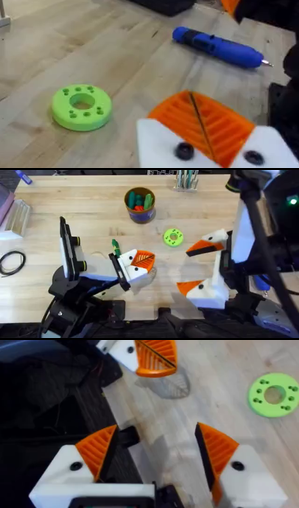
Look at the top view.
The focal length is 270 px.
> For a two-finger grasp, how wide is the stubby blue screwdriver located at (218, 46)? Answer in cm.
~4.5 cm
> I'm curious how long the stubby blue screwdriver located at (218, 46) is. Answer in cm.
~23.3 cm
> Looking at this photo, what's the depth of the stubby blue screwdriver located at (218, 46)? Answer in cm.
~59.6 cm
